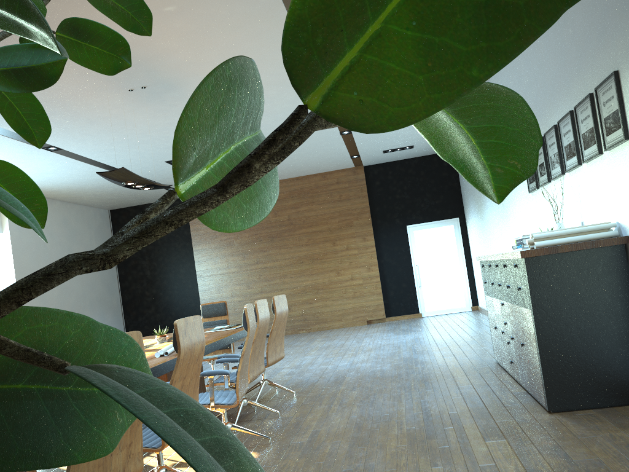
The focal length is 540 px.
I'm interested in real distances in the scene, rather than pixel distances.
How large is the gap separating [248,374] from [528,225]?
4.07 meters

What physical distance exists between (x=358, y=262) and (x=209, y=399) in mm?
8771

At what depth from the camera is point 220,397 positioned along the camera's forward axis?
4342 millimetres

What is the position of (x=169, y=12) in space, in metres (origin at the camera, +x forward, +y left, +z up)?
(4.73, 1.26, 2.16)

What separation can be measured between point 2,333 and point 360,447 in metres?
3.79

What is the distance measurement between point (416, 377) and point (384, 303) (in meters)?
6.73

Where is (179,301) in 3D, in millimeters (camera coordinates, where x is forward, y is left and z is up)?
(13554, 3358, -1003)

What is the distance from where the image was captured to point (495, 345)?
6.10 meters

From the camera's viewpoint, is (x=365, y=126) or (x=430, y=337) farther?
(x=430, y=337)

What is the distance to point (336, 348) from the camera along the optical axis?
9.36 metres

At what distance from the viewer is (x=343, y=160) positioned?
38.9 ft

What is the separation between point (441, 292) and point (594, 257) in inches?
341

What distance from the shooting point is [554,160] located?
17.5ft

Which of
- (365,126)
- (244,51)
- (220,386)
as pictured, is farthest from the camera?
(220,386)

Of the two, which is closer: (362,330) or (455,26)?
(455,26)

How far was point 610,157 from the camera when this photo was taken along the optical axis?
13.4 ft

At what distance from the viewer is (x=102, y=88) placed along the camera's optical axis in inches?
242

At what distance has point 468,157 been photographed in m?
0.58

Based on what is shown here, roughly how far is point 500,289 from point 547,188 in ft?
4.44

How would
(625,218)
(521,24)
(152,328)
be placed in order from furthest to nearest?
(152,328), (625,218), (521,24)

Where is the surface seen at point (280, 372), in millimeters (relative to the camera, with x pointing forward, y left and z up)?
(7748, 485, -1579)

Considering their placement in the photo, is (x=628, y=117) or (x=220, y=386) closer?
(x=628, y=117)

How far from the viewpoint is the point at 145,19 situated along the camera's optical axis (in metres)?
1.53
